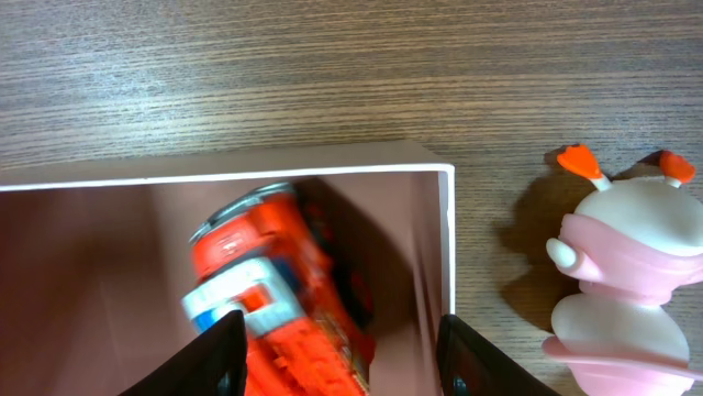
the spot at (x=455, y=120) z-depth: 0.183 meters
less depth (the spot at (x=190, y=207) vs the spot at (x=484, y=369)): the spot at (x=484, y=369)
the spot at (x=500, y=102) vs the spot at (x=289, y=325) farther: the spot at (x=500, y=102)
